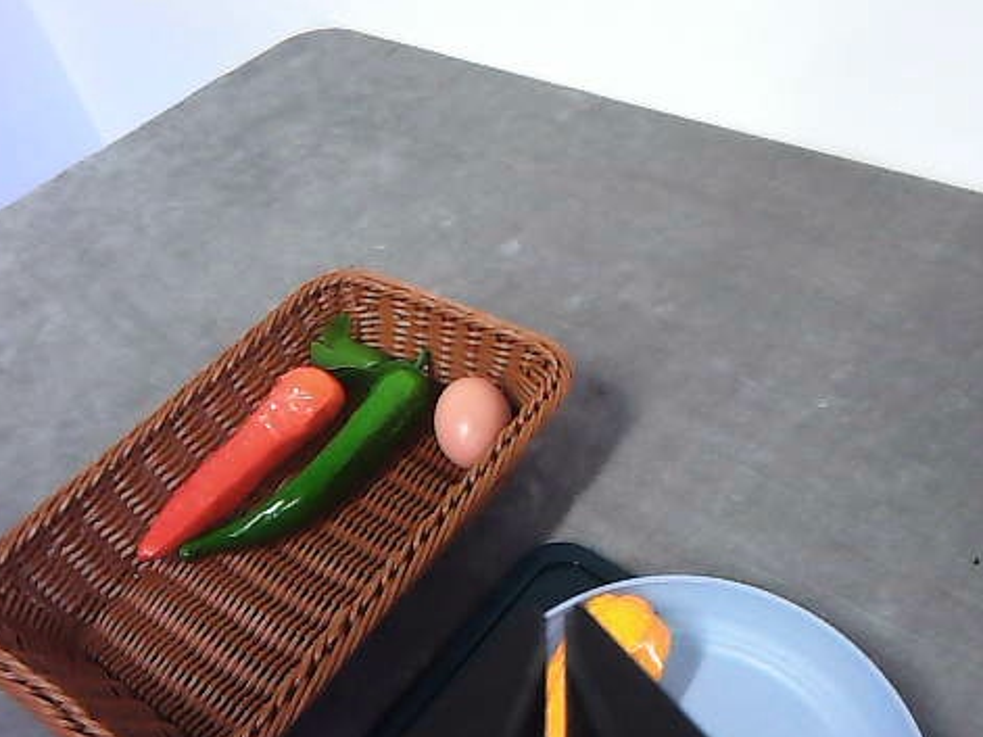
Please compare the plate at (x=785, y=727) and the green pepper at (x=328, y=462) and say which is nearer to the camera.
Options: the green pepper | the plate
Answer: the plate
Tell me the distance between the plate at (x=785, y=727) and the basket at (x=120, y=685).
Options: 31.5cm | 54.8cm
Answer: 31.5cm
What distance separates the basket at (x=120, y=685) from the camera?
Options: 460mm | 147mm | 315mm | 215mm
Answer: 460mm
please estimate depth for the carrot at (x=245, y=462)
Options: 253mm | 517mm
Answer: 517mm
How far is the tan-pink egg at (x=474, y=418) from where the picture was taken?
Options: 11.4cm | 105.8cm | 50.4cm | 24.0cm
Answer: 50.4cm
